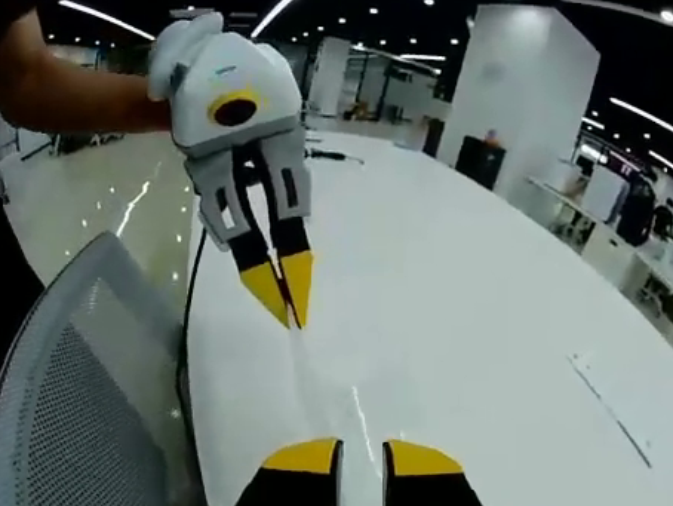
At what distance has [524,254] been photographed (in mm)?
771

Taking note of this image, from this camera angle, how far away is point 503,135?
2.348 m

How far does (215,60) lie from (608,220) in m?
2.504

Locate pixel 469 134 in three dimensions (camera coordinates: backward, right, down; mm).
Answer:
(-2619, 1212, -1149)

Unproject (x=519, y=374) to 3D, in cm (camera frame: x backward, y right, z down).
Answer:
(-38.0, 26.9, 17.4)

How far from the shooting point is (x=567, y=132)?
224.2cm

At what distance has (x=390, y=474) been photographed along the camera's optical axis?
0.245 ft

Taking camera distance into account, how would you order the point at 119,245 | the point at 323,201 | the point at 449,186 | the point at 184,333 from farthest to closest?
the point at 449,186, the point at 323,201, the point at 184,333, the point at 119,245

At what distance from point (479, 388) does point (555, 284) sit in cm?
49.9

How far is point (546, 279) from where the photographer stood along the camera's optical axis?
2.190ft

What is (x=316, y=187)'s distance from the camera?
0.859 m

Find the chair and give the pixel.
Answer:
(77, 428)

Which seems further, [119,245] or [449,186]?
[449,186]

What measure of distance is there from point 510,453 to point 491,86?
2.959 m

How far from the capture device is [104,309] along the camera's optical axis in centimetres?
25.7

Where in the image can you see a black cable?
[184, 339]

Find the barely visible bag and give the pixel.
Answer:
[329, 386]

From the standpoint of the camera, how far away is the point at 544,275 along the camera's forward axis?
688mm

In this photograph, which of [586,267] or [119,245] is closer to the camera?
[119,245]

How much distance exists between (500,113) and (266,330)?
281.1 cm
